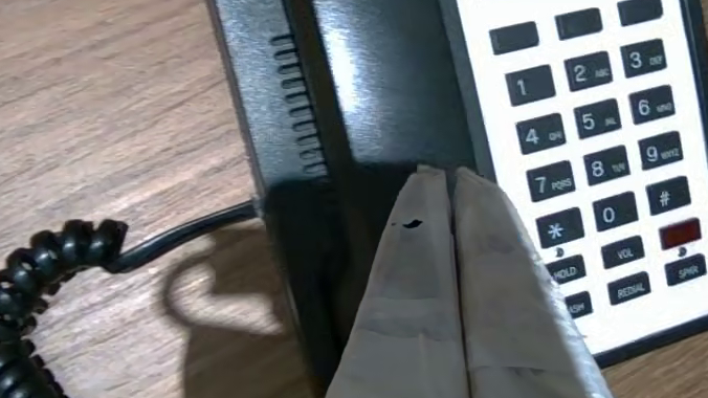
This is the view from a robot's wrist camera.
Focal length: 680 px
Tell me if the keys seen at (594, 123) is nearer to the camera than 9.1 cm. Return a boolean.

False

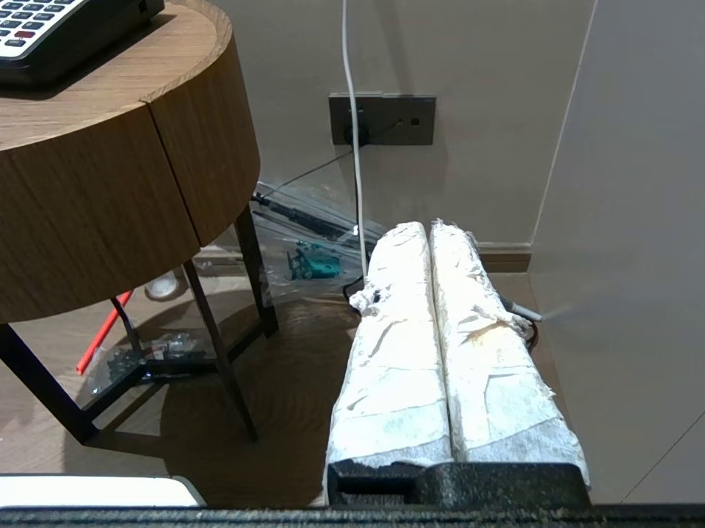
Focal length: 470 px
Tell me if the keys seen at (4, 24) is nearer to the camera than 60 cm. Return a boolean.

True

